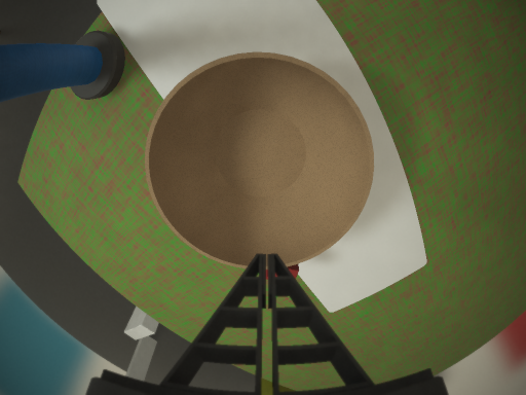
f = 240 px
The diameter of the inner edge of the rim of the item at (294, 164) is 202 millimetres.
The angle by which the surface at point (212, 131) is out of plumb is 55°.
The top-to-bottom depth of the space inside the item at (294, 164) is 74 millimetres.
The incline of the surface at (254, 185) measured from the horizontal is 0°.
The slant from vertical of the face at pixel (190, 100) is 26°.
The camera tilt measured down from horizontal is 64°.
